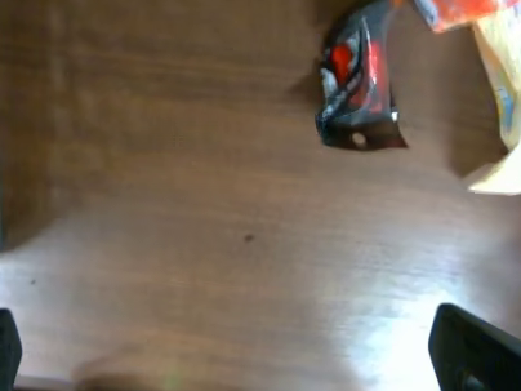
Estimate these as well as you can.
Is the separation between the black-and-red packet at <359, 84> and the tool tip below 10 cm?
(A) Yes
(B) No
(B) No
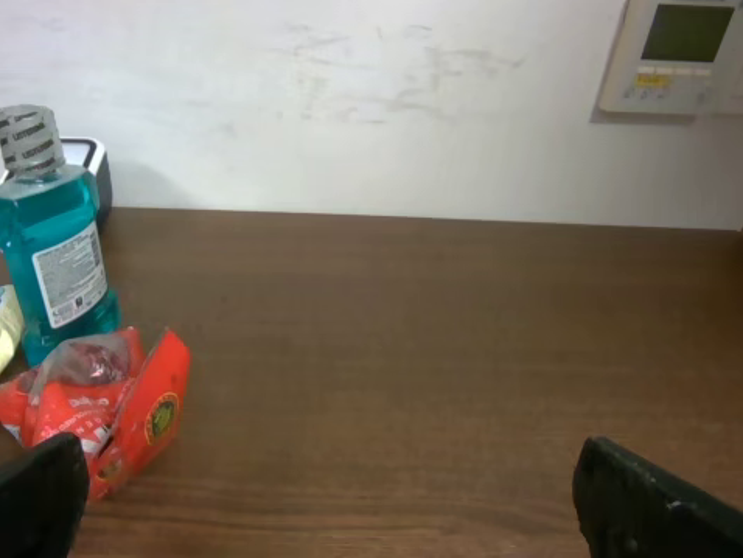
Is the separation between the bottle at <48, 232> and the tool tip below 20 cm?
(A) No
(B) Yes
(A) No
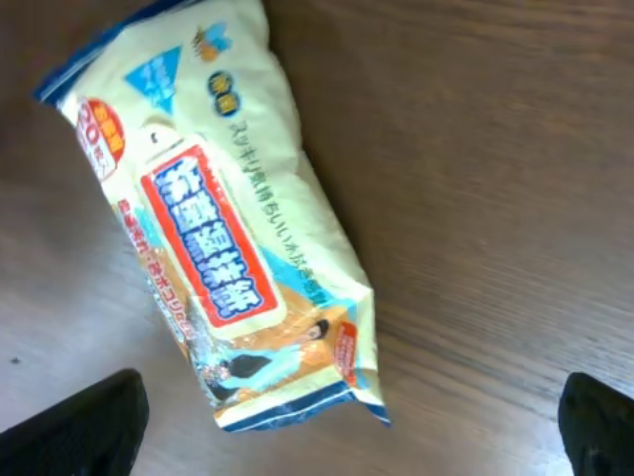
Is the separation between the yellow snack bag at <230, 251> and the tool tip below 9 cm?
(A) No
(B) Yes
(A) No
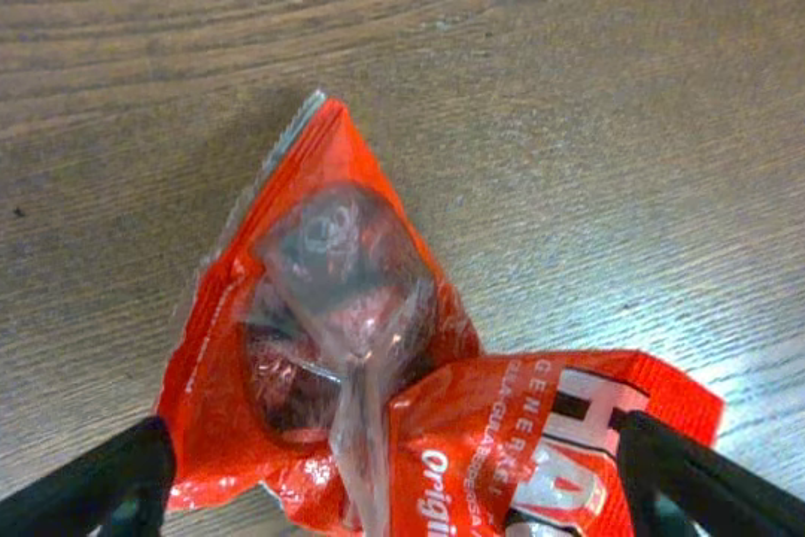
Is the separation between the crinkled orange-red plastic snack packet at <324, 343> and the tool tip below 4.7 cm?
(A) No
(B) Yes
(B) Yes
